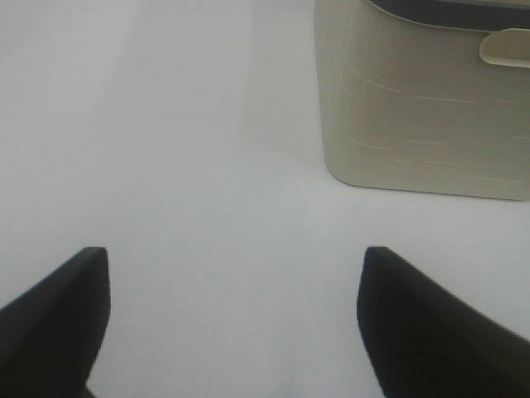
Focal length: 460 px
Right now, the beige bin seen at (x=419, y=93) is 0.278 m from the gripper tips.
